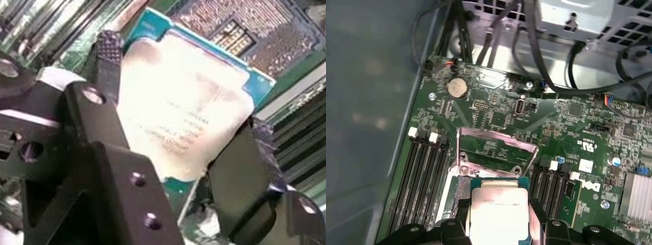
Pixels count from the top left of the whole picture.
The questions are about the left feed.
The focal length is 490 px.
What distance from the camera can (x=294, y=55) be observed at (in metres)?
0.19

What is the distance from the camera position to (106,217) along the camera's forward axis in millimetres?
76

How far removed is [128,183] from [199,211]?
139mm

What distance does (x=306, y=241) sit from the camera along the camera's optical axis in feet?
0.33

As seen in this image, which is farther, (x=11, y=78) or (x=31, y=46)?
(x=31, y=46)

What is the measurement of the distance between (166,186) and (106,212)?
0.292ft

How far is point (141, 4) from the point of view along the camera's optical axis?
0.18 m

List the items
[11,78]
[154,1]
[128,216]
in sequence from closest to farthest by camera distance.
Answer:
[128,216]
[11,78]
[154,1]

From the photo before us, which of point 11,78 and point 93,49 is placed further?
point 93,49

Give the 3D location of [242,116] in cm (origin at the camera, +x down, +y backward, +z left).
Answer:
(-0.2, -14.9, -2.4)

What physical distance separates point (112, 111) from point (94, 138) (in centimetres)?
1.5

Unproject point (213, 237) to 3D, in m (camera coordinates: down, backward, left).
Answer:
(0.059, -0.247, -0.026)

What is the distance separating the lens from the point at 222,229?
0.14m

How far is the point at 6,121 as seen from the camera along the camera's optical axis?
98 mm

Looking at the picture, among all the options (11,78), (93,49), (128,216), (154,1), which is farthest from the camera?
(154,1)

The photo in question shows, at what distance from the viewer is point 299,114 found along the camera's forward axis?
8.16 inches

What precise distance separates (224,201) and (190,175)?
0.072 ft

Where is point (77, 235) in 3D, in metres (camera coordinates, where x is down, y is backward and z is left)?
(0.021, -0.087, 0.016)

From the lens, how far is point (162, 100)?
0.14 m

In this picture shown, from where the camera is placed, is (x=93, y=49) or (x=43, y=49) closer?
(x=93, y=49)

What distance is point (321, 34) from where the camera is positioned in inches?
7.28

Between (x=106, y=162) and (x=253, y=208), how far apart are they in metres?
0.06
